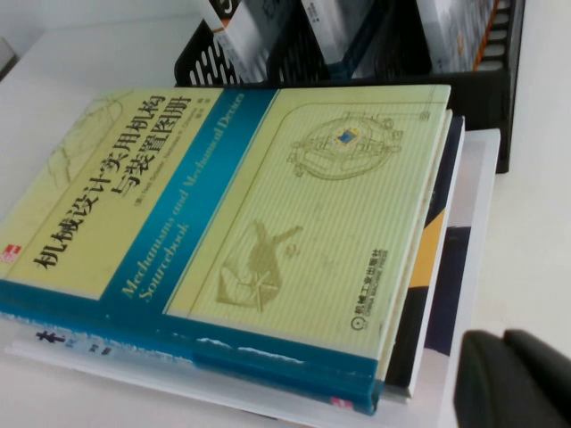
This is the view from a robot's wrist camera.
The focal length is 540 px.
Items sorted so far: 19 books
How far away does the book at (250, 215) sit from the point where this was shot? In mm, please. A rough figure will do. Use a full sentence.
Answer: The range from the camera to the book at (250, 215) is 296 millimetres.
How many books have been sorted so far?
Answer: 19 books
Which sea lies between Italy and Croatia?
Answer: The Adriatic Sea lies between Italy and Croatia.
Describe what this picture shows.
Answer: A thick hardcover book with Chinese and English text on its cover lies on top of other books or papers on a pale surface, with a black basket holding boxes behind it.
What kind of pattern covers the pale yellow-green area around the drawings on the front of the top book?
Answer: It has a pattern of fine parallel lines.
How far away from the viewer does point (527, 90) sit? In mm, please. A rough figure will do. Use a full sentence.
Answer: The camera sees point (527, 90) at a depth of 447 millimetres.
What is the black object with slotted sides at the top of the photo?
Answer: It is a black plastic basket.
